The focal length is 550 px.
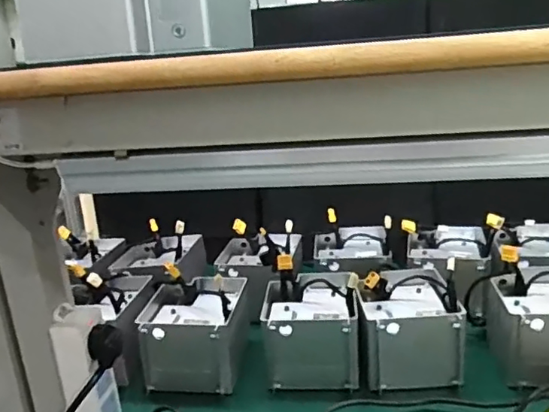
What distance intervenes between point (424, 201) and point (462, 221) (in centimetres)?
8.6

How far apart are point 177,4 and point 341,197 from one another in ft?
2.221

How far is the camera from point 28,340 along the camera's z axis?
0.571 m

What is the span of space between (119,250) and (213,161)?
0.667 metres

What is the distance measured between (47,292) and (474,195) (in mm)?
827

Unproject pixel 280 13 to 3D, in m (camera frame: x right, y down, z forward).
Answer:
(0.013, -0.385, 1.110)

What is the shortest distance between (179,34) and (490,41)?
19.9 cm

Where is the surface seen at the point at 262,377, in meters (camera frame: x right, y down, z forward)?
(-0.016, 0.232, 0.752)

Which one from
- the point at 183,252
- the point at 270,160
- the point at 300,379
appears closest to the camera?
the point at 270,160

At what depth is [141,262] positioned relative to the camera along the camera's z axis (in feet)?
3.264

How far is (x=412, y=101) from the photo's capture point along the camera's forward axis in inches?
16.90

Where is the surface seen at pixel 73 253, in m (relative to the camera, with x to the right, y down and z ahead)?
(-0.387, 0.092, 1.065)

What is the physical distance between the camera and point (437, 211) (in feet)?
3.599

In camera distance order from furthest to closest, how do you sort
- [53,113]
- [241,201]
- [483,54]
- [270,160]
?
[241,201], [270,160], [53,113], [483,54]

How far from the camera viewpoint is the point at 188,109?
0.430m

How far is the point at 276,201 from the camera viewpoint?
3.594 ft

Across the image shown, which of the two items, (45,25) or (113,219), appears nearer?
(45,25)

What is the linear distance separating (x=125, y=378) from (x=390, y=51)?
0.637 m

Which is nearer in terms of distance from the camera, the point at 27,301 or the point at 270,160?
the point at 270,160

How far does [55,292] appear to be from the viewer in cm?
56.2

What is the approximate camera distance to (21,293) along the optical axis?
543mm

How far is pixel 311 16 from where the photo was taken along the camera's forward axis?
114.3cm
